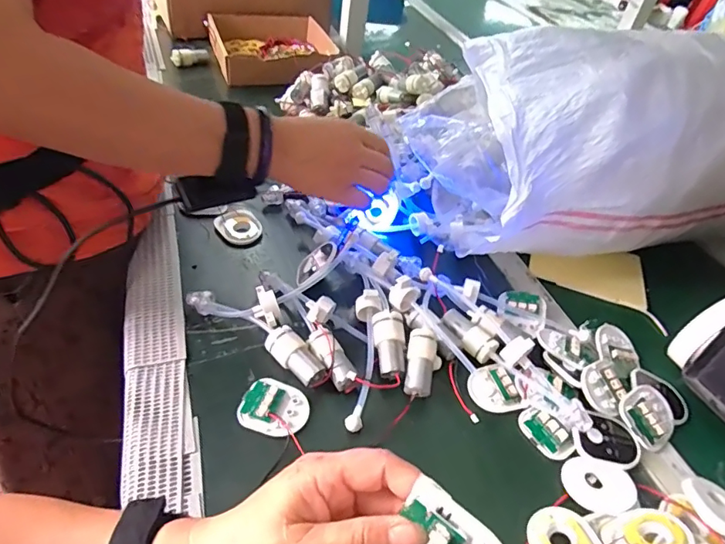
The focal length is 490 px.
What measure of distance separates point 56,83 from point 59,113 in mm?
19

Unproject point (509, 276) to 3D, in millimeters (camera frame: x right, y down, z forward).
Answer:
(168, 5, 562)

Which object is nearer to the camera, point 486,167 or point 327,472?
point 327,472

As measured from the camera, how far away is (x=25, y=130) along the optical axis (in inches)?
13.23

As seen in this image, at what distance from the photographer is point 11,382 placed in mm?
502

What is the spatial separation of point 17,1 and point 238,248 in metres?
0.32

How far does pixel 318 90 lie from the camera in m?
0.76

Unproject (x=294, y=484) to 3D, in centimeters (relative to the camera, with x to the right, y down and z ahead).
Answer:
(-3.4, 10.7, 24.7)

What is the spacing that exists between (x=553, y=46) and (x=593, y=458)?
436mm

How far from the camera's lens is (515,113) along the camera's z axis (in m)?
0.53

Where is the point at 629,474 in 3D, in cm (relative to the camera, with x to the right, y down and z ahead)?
(22.4, 16.9, 41.3)

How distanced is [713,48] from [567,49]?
0.18 metres

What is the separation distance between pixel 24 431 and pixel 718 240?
0.89 metres

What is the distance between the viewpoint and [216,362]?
46.7 cm

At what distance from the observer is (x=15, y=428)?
0.54 metres

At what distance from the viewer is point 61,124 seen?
338 millimetres

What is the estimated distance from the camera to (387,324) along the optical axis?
1.549ft

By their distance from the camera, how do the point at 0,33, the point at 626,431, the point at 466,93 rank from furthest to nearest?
the point at 466,93 → the point at 626,431 → the point at 0,33

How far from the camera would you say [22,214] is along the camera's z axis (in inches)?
17.18

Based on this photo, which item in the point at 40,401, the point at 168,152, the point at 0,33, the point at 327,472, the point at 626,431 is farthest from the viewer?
the point at 40,401

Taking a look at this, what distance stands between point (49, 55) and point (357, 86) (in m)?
0.50

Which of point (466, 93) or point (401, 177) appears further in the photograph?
point (466, 93)
